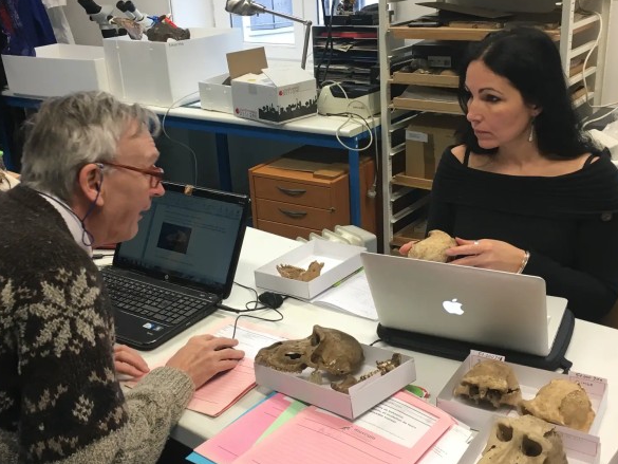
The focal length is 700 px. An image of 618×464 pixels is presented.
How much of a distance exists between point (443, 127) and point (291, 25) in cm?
169

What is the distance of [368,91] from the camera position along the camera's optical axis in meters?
2.94

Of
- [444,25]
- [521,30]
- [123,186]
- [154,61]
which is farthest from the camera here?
[154,61]

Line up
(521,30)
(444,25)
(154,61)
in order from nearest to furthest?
(521,30) < (444,25) < (154,61)

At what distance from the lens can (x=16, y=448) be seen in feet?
3.36

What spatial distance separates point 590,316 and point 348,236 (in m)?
0.76

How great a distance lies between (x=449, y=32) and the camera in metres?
2.52

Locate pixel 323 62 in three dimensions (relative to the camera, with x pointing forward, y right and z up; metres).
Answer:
(3.17, 0.07, 0.77)

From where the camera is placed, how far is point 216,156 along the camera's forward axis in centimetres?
440

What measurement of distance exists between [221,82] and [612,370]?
2.41m

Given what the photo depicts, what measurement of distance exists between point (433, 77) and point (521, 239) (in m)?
1.12

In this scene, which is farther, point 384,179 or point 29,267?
point 384,179

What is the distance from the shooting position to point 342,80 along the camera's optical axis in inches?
121

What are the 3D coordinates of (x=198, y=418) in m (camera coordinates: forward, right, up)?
(1.20, -0.19, -0.32)

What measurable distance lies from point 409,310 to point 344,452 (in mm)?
337

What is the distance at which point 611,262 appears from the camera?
1.59 m

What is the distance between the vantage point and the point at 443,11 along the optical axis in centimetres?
265

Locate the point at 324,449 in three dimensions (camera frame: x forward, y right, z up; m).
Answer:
(1.09, 0.02, -0.34)

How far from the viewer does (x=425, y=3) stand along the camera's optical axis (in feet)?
8.66

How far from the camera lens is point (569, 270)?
1583 mm

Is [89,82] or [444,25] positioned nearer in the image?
[444,25]

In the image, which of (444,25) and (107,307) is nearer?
(107,307)

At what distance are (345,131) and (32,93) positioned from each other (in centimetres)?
200
